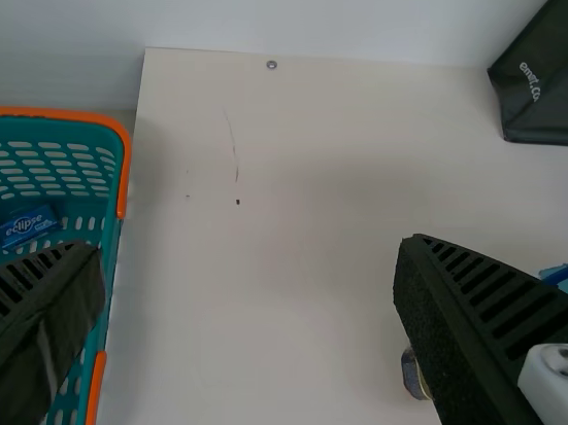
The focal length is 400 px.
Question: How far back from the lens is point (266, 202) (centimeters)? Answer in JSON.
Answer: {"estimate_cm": 47.5}

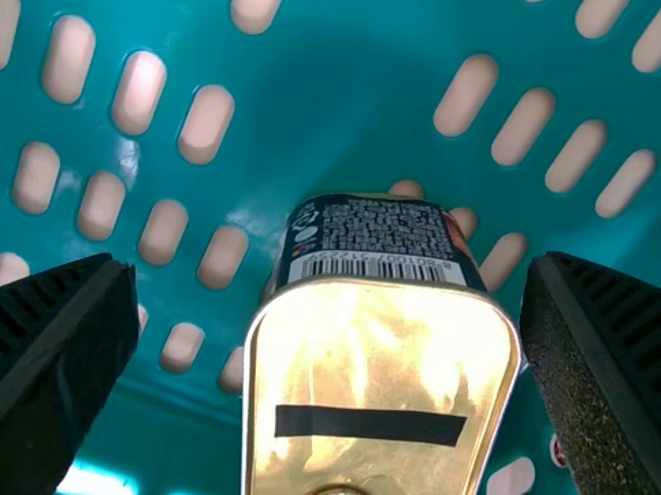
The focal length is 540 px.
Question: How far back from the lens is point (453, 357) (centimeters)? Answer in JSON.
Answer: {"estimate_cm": 10.9}

